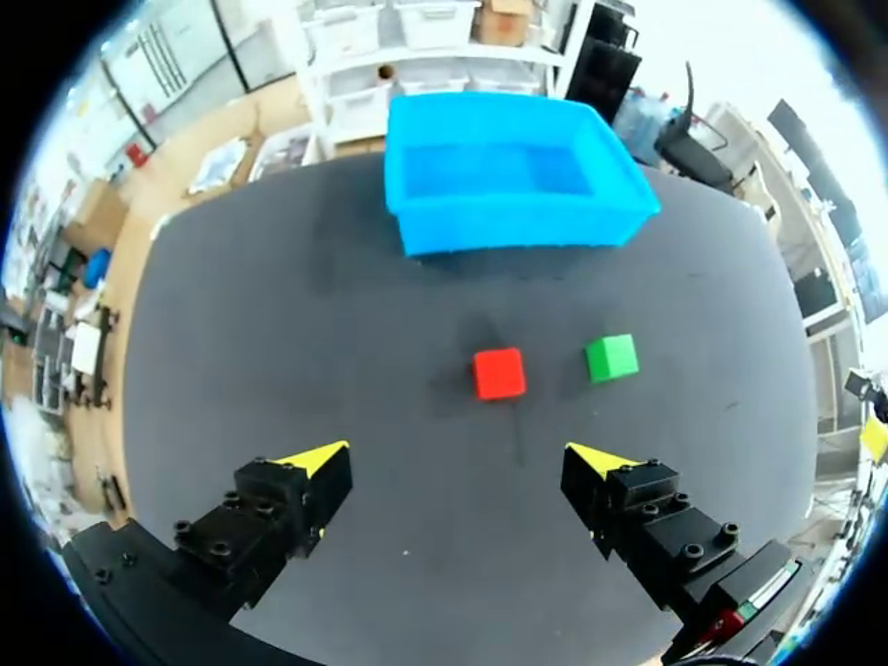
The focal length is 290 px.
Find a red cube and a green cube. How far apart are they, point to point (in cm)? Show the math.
Red cube: at (497, 368), depth ≈ 19.2 cm
Green cube: at (612, 360), depth ≈ 19.8 cm
Difference across the image ≈ 9.0 cm
Depth difference = 19.8 - 19.2 = 0.6 cm
Total distance = √(difference across the image² + depth difference²) = √(9.0² + 0.6²) = 9.0 cm
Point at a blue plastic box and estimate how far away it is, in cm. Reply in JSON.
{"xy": [489, 169], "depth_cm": 27.5}
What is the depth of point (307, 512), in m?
0.066
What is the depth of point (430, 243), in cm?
23.0
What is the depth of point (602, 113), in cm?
110.3
